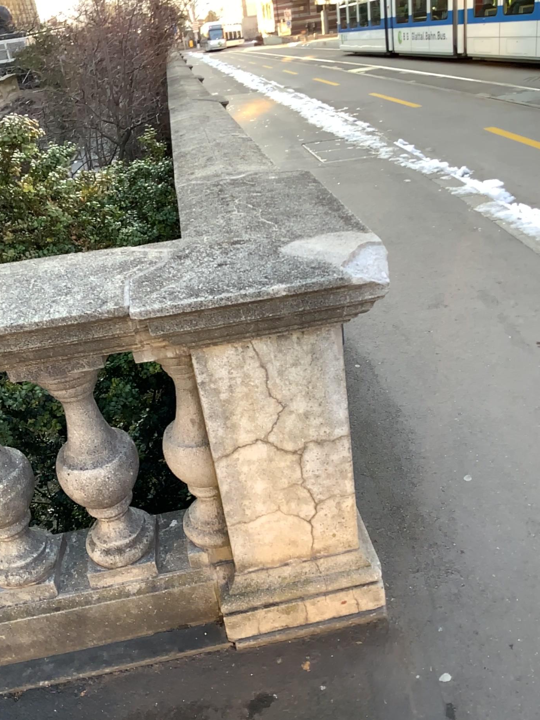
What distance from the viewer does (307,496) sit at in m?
1.59

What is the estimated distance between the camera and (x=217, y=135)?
2865mm

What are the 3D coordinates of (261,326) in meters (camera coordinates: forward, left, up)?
(1.29, 0.02, 0.07)

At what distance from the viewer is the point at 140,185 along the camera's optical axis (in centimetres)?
308

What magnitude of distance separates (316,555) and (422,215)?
12.5 ft

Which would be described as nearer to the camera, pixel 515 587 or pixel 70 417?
pixel 70 417

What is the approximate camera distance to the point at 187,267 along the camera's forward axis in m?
1.27

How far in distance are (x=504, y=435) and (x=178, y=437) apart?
1.40 m

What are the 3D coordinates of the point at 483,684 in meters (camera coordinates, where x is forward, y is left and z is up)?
(1.55, -0.53, -0.81)

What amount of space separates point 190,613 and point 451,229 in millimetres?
3634

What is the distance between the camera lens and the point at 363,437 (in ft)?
8.12

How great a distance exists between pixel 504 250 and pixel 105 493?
342 centimetres

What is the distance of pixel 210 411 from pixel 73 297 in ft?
1.40

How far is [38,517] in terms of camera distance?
107 inches

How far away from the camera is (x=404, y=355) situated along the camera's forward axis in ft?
9.93

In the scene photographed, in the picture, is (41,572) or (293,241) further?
(41,572)

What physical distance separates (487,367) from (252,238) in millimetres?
1833

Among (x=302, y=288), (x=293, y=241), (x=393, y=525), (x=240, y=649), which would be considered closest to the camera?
(x=302, y=288)

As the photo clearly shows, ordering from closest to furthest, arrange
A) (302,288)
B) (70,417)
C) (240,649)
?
1. (302,288)
2. (70,417)
3. (240,649)

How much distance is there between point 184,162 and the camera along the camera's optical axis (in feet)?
7.53

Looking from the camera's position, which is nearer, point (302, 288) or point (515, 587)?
point (302, 288)

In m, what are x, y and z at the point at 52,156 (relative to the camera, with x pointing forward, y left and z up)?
(3.02, 1.06, 0.99)

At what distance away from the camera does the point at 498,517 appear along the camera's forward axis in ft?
6.63
